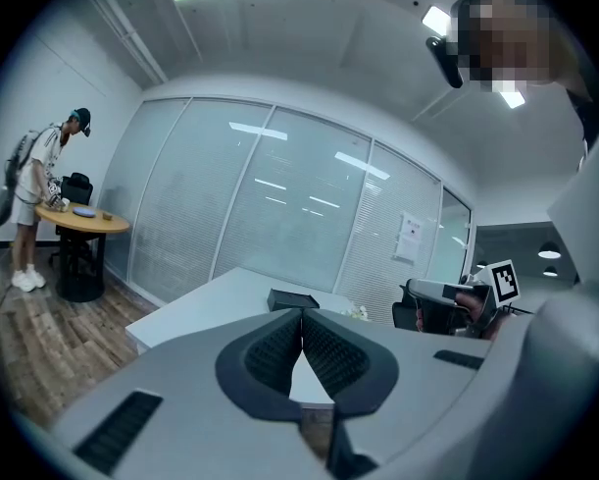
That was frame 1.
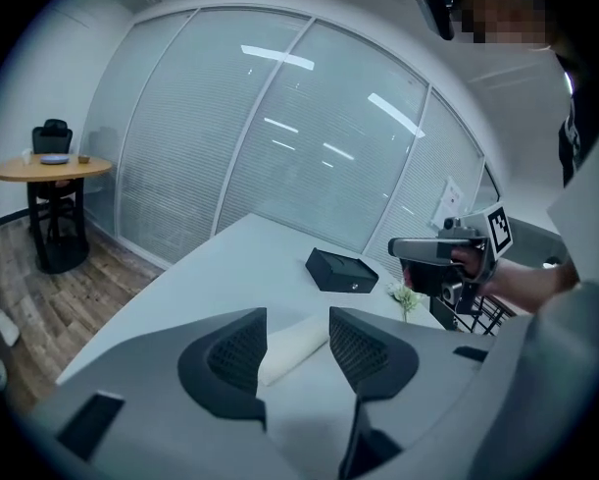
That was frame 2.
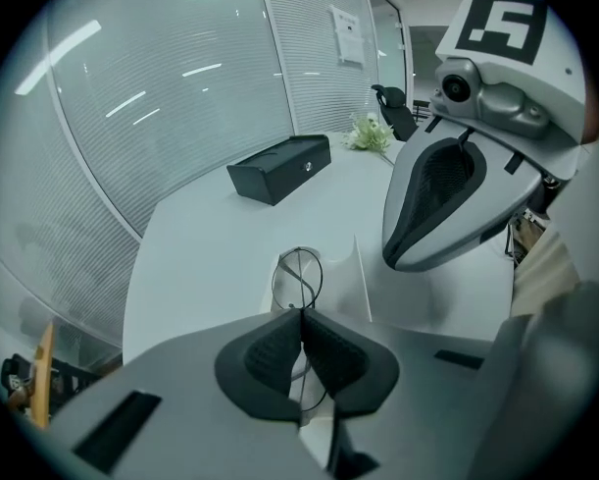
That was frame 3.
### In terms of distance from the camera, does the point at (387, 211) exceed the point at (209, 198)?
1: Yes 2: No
2: No

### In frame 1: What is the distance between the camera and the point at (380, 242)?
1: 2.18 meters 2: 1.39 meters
2: 1.39 meters

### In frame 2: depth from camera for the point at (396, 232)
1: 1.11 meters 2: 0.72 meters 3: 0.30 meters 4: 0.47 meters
1: 1.11 meters

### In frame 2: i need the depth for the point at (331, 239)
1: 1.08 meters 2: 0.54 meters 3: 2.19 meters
1: 1.08 meters

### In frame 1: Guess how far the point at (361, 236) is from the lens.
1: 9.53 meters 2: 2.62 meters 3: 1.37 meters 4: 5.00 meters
3: 1.37 meters

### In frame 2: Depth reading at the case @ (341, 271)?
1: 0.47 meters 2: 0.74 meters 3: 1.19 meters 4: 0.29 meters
1: 0.47 meters

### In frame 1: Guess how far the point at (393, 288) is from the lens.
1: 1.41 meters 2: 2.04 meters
1: 1.41 meters

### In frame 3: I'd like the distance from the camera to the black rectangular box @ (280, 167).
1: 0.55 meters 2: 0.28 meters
2: 0.28 meters

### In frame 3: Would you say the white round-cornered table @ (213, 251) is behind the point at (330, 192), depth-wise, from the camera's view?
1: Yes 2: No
2: No

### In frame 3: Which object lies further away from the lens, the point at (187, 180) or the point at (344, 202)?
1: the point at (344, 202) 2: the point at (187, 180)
2: the point at (187, 180)

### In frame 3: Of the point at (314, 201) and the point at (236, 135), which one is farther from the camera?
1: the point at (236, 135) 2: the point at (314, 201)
1: the point at (236, 135)

